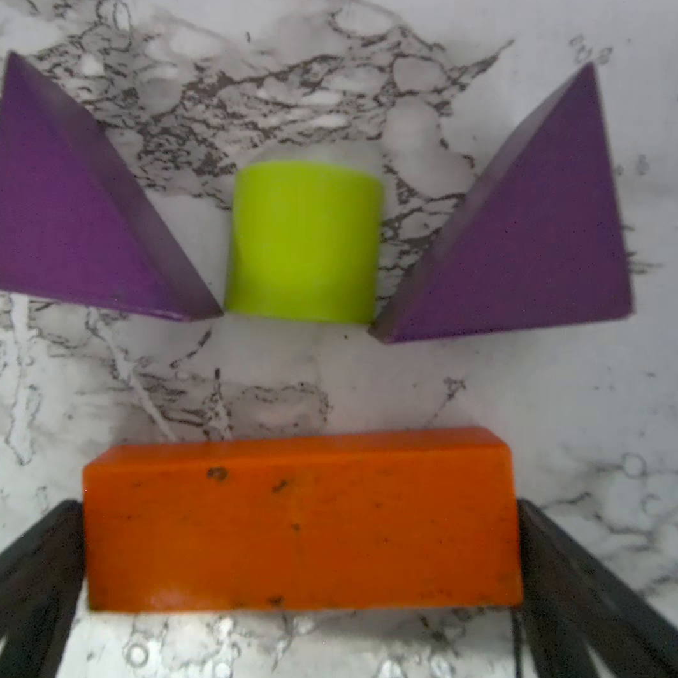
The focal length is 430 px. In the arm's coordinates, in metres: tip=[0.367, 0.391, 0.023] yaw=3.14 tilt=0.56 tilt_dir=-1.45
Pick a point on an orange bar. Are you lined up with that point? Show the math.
Orange bar: pixel (299, 533)
Going straight down, the gripper lands at: (302, 536)
Offset right in the image ≈ 0.000 m
Offset up in the image ≈ 0.004 m
Image right, in the arm's axes = (cos(yaw), sin(yaw)) = (cos(3.14), sin(3.14)) = (-1.000, 0.002)
Image up, in the arm's axes = (-sin(yaw), cos(yaw)) = (-0.002, -1.000)
Move = offset right × image right + offset up × image up = 0.000 × (-1.000, 0.002) + 0.004 × (-0.002, -1.000) = (0.000, -0.004) m
Goal = tip + move = (0.367, 0.391) + (0.000, -0.004) = (0.367, 0.387) m
Length of the move = √(0.000² + (-0.004)²) = 0.004 m
Lined up (within 0.02 m)? 0.004 < 0.02, so yes
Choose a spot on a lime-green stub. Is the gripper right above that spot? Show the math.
Lime-green stub: pixel (306, 241)
Going straight down, the gripper lands at: (302, 536)
Offset right in the image ≈ 0.002 m
Offset up in the image ≈ 0.058 m
Image right, in the arm's axes = (cos(yaw), sin(yaw)) = (cos(3.14), sin(3.14)) = (-1.000, 0.002)
Image up, in the arm's axes = (-sin(yaw), cos(yaw)) = (-0.002, -1.000)
Move = offset right × image right + offset up × image up = 0.002 × (-1.000, 0.002) + 0.058 × (-0.002, -1.000) = (-0.002, -0.058) m
Goal = tip + move = (0.367, 0.391) + (-0.002, -0.058) = (0.365, 0.333) m
Length of the move = √((-0.002)² + (-0.058)²) = 0.058 m
Lined up (within 0.02 m)? 0.058 ≥ 0.02, so no
